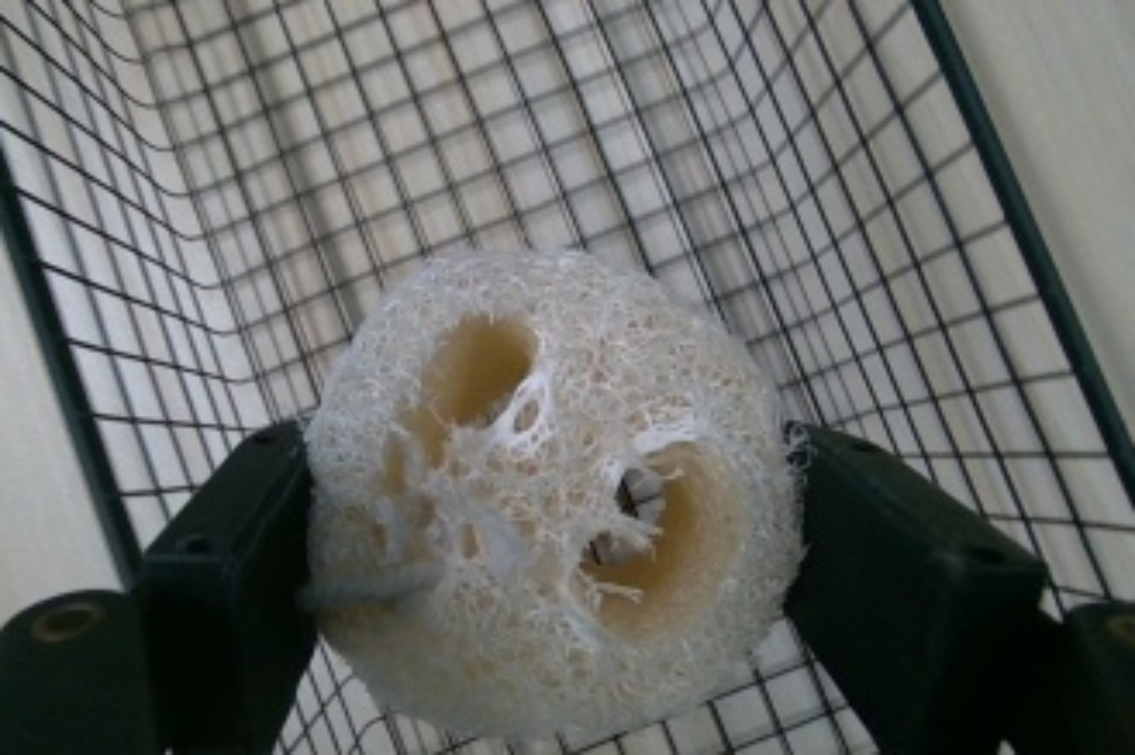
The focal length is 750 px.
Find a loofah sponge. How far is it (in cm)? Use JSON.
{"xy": [553, 553], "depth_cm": 7.2}
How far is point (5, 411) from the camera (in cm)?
19.8
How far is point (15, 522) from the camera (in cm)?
19.6
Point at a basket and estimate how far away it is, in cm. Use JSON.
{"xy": [243, 149], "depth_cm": 19.9}
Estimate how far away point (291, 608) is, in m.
0.077
